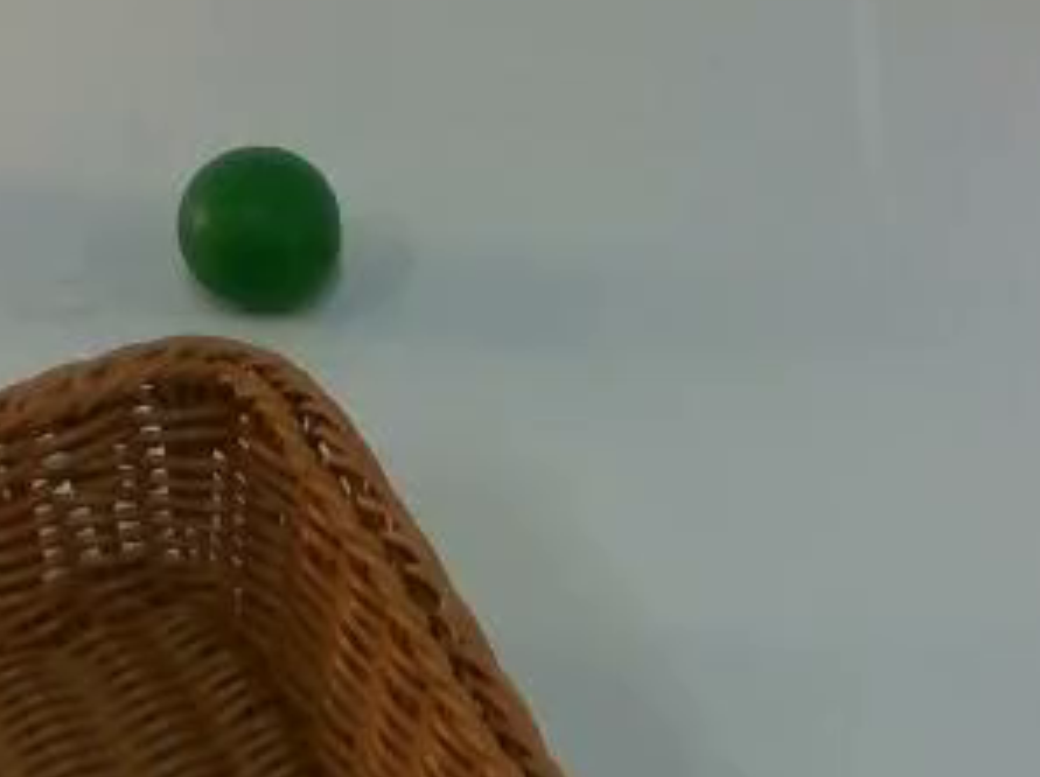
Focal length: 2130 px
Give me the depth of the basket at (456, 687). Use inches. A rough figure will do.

Maybe 17 in.

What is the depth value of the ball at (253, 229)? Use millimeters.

That's 572 mm.

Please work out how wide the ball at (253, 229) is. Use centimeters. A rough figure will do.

About 4 cm.

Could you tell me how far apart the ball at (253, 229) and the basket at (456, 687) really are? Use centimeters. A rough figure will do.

That's roughly 20 cm.

